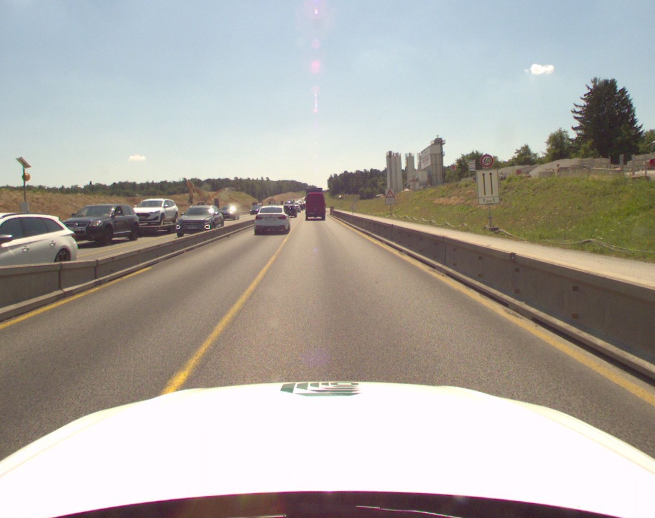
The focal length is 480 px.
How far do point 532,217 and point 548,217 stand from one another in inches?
67.6

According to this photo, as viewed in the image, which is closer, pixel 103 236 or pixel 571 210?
pixel 103 236

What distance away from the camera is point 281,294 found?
328 inches

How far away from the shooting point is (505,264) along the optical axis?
291 inches

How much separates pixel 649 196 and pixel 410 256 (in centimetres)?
1571

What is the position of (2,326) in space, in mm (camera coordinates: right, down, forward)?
(-4218, 851, 6221)

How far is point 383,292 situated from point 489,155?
857 inches

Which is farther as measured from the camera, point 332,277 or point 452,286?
point 332,277

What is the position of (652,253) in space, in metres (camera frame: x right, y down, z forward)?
(10.01, -0.22, 15.20)

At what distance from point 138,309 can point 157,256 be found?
5.99 meters

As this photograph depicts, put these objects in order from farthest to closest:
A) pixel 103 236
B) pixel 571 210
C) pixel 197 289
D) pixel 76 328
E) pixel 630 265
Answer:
pixel 571 210, pixel 103 236, pixel 630 265, pixel 197 289, pixel 76 328

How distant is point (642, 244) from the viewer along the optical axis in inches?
689

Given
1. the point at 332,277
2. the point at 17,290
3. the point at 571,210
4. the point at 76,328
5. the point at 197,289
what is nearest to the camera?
the point at 76,328

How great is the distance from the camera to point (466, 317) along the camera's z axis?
21.6ft

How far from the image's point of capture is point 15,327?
620cm

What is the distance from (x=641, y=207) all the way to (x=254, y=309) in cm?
2206

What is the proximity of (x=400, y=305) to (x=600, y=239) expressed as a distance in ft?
52.1

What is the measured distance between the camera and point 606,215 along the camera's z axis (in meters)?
23.6

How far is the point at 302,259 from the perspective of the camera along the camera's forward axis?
13.3 m

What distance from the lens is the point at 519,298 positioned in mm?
6813

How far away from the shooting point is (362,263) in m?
12.5

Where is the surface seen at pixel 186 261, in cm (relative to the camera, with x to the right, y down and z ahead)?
(-395, 3, 1330)
